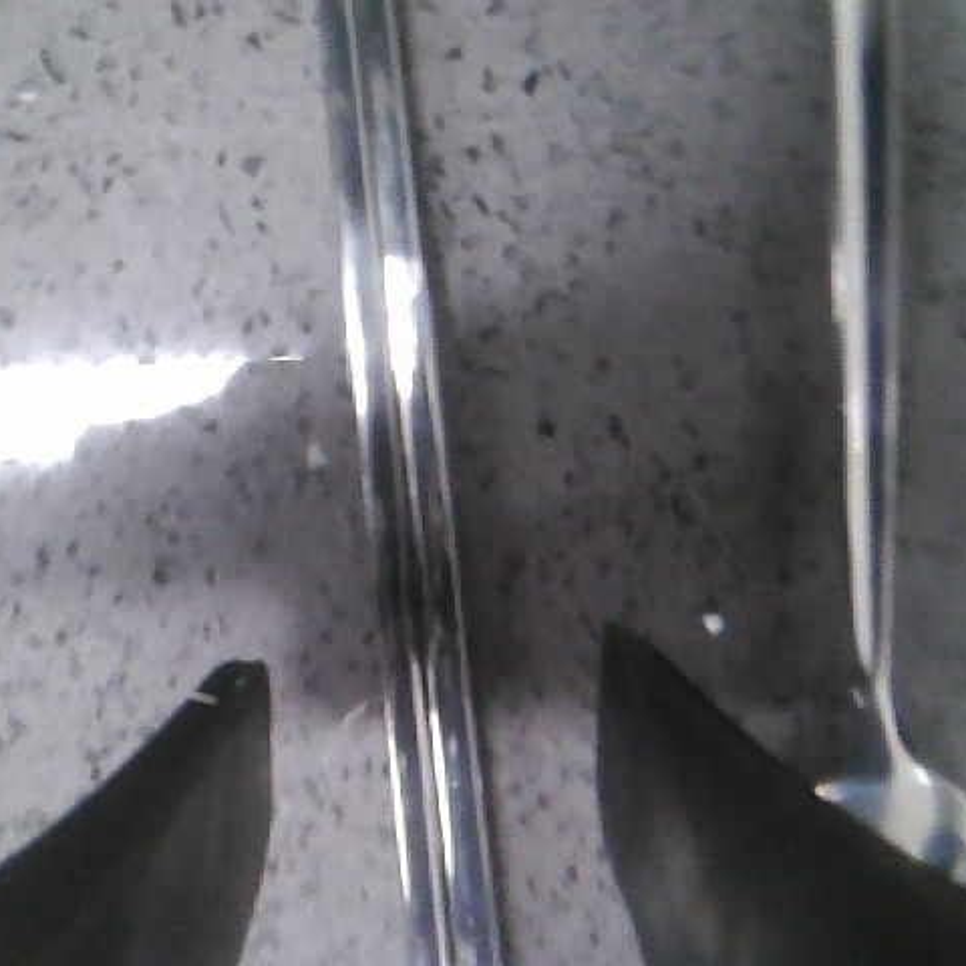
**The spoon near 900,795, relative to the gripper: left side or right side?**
I'd say right.

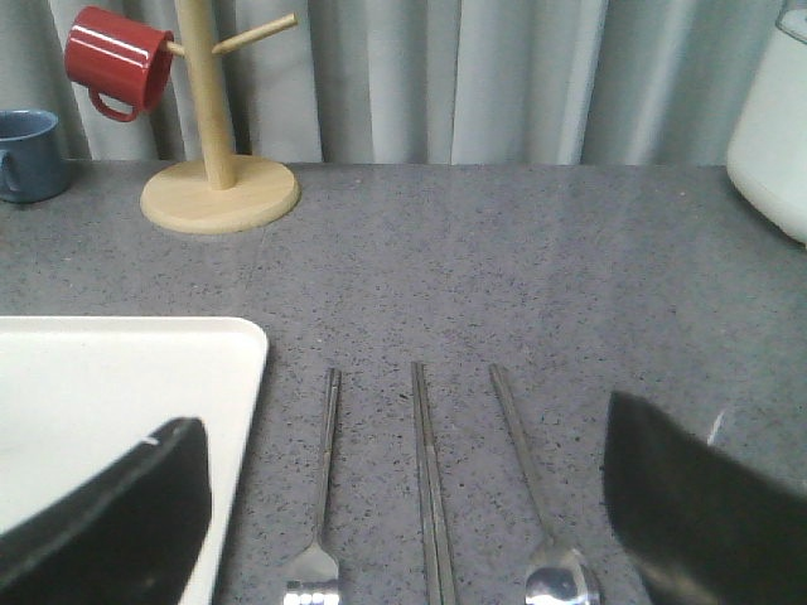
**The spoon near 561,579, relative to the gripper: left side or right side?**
I'd say right.

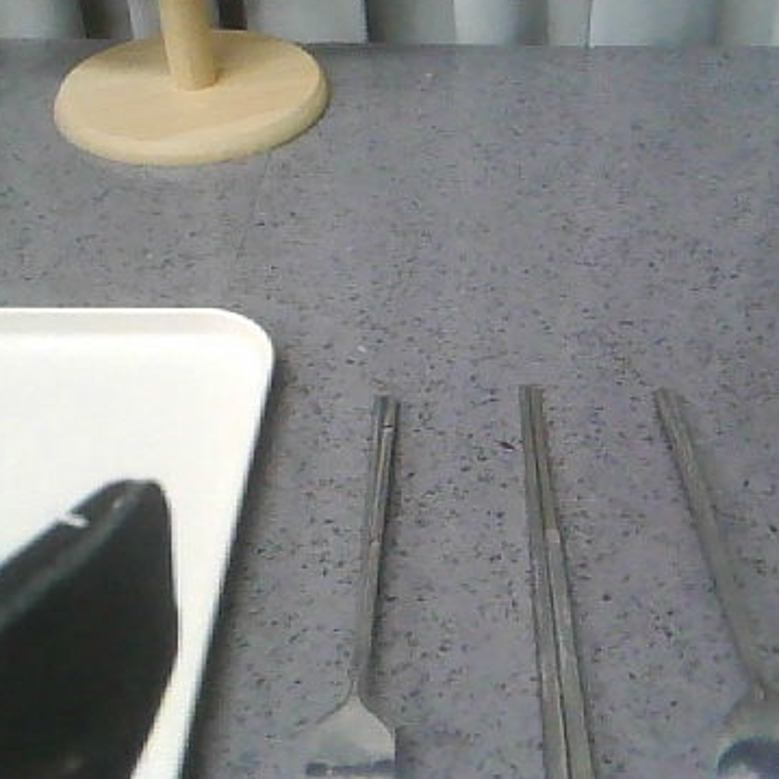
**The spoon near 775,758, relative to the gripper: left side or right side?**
I'd say right.

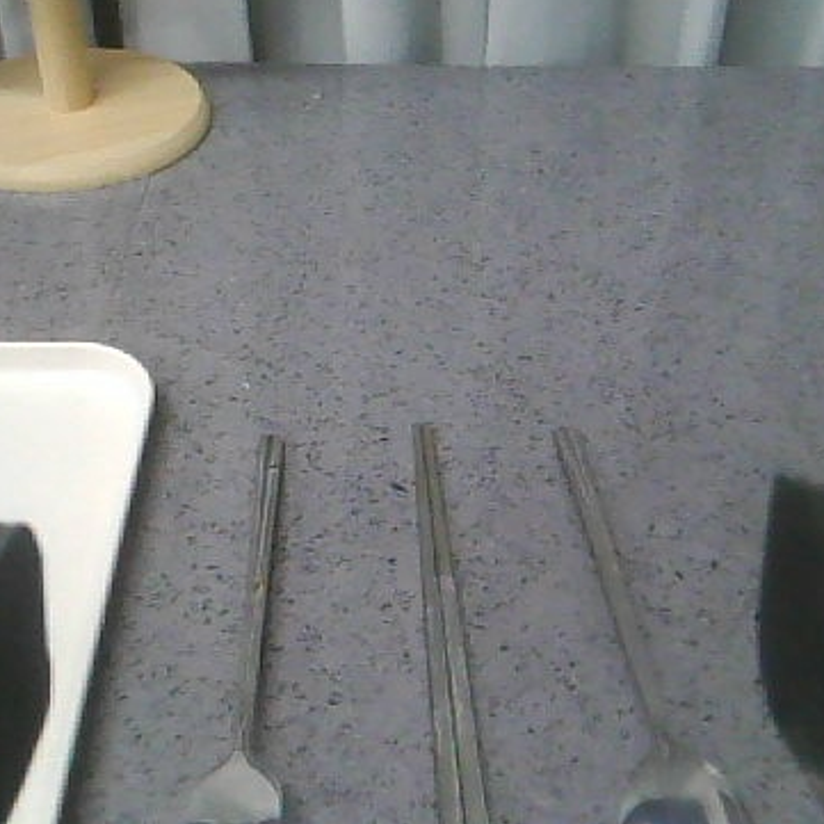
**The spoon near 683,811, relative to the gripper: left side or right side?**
I'd say right.

